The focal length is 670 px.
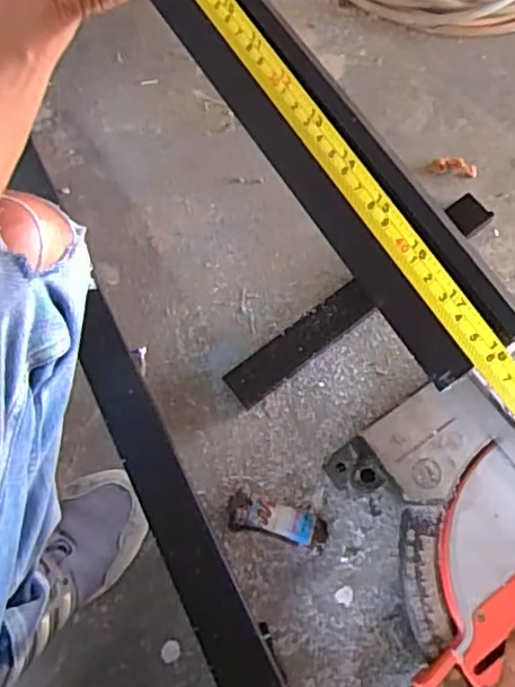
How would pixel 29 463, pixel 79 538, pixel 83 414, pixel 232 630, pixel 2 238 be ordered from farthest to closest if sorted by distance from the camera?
1. pixel 83 414
2. pixel 79 538
3. pixel 232 630
4. pixel 29 463
5. pixel 2 238

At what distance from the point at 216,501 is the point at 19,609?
0.218 meters

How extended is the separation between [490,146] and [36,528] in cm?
68.0

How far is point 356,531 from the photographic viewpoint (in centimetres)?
69.8

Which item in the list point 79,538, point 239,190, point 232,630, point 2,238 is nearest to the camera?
point 2,238

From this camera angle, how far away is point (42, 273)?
0.445 m

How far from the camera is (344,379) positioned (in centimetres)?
75.0

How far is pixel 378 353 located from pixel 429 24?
18.90 inches

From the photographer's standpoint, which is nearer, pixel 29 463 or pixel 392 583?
pixel 29 463

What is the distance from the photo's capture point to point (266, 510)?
698 millimetres

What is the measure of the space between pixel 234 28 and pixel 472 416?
0.462 metres

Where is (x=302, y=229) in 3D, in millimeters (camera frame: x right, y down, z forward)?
(55, -139, 808)

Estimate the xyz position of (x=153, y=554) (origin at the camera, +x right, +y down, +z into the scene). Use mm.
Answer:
(-104, 211, 702)

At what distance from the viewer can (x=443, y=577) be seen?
63.1 centimetres

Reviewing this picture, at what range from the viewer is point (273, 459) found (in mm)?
727

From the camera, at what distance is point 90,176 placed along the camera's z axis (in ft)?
2.780

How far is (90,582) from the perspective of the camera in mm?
658

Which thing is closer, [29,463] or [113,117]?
[29,463]

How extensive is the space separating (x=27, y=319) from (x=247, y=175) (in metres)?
0.455

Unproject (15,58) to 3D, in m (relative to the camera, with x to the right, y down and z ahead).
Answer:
(-0.129, -0.153, 0.354)

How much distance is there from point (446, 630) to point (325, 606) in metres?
0.121

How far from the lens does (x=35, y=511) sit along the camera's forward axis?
0.565 m

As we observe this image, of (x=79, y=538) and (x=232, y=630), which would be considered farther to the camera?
(x=79, y=538)
